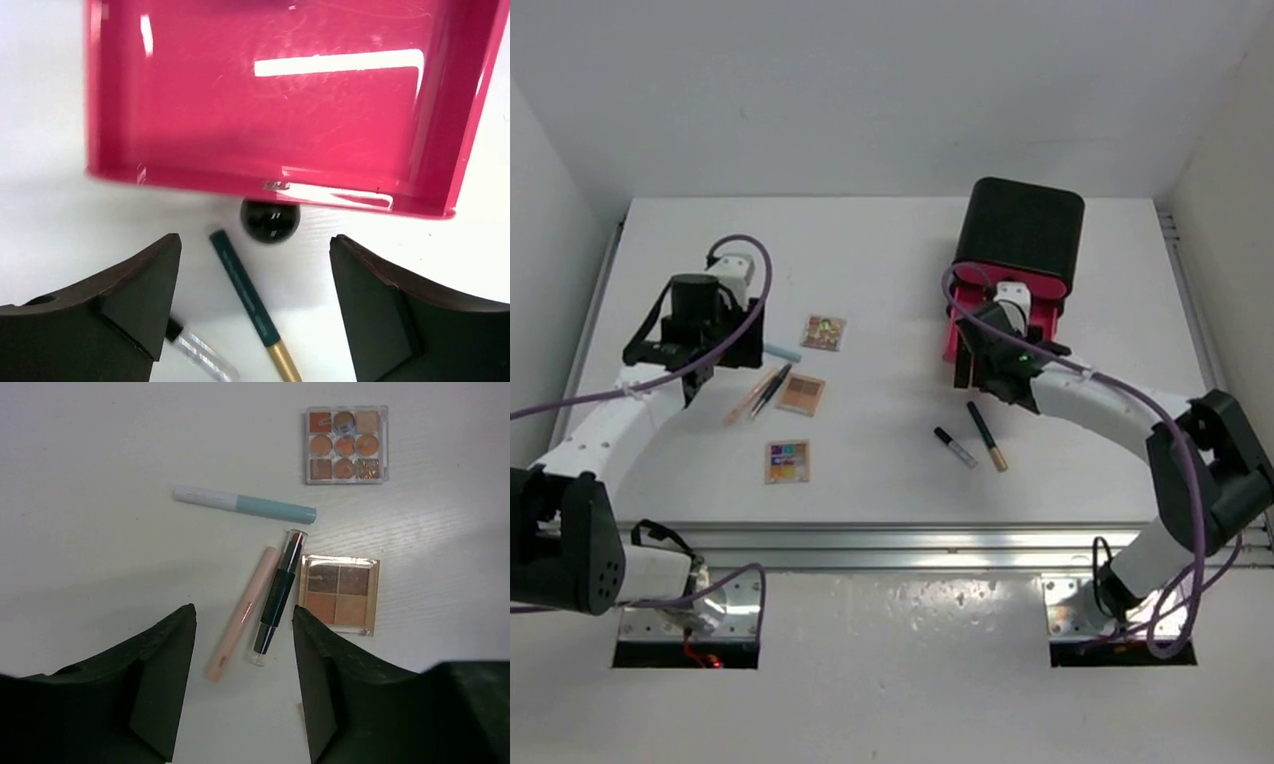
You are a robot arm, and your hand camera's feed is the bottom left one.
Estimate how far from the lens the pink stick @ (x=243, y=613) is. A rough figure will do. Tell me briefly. 28 centimetres.
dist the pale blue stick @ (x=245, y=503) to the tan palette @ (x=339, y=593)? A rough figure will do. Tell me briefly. The distance is about 11 centimetres.
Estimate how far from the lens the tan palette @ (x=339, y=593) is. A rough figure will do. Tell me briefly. That's 27 centimetres.
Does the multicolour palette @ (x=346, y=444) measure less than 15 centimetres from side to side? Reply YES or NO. YES.
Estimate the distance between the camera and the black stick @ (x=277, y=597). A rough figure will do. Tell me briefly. It's 27 centimetres away.
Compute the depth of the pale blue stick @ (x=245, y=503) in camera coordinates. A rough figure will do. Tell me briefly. It's roughly 27 centimetres from the lens.
